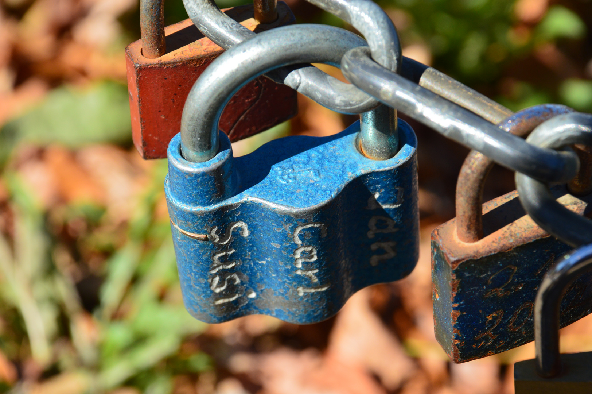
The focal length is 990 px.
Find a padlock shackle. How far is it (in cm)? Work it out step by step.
Pixel: (248, 70)
Endpoints: (180, 131), (330, 26)
Size in pixels = √((330 - 180)² + (131 - 26)²) = 183 px
Actual size ≈ 2.9 cm
Depth = focal length × actual size / size in pixels = 990 × 2.9 / 183 = 15.7 cm
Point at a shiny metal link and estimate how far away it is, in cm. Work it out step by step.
Pixel: (457, 121)
Endpoints: (341, 62), (571, 178)
Size in pixels = √((571 - 341)² + (178 - 62)²) = 258 px
Actual size ≈ 3.6 cm
Depth = focal length × actual size / size in pixels = 990 × 3.6 / 258 = 13.8 cm
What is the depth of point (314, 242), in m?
0.180
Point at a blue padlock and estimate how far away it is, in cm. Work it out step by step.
Pixel: (285, 208)
Endpoints: (169, 145), (408, 272)
Size in pixels = √((408 - 169)² + (272 - 145)²) = 271 px
Actual size ≈ 5.0 cm
Depth = focal length × actual size / size in pixels = 990 × 5.0 / 271 = 18.3 cm
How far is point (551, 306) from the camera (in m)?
0.143
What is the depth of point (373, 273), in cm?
20.1
